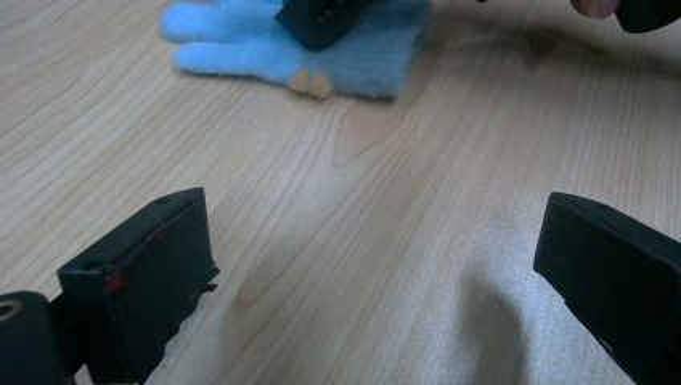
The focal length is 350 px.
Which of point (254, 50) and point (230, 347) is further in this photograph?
point (254, 50)

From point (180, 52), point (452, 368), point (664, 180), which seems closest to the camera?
point (452, 368)

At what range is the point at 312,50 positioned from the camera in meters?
0.15

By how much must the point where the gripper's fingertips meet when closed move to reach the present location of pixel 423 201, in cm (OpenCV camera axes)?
(2.0, -0.4, 1.0)

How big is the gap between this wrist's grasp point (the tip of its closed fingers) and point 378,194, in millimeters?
14

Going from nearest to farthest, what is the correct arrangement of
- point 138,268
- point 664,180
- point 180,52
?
point 138,268 < point 664,180 < point 180,52

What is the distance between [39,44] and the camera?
174 millimetres

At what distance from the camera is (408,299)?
105 millimetres

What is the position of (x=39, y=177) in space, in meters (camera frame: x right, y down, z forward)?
(-0.114, -0.006, 0.130)

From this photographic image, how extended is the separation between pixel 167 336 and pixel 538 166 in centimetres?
13.2

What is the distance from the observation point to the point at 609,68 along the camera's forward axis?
6.31 inches

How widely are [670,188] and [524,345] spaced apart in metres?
0.09

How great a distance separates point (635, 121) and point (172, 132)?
0.19 meters

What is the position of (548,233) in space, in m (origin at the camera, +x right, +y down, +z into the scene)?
(0.051, 0.010, 0.085)

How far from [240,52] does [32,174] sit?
3.70 inches

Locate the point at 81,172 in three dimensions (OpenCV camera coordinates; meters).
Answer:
(-0.099, -0.008, 0.131)

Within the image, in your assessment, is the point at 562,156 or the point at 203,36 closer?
the point at 562,156

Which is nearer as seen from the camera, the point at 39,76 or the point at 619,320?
the point at 619,320

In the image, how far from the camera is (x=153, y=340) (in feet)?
0.22

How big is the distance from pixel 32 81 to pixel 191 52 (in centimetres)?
7.5

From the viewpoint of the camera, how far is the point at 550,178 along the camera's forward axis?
128mm

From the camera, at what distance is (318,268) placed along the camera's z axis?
0.11m

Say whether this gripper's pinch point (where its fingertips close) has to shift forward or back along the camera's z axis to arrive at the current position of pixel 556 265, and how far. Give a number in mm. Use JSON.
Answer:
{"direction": "back", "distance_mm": 31}

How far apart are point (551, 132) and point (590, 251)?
0.08 meters

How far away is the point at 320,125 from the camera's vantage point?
0.14 meters

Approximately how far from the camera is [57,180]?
13.0 cm

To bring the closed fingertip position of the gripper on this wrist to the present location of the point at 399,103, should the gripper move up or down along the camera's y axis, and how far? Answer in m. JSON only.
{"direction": "up", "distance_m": 0.046}
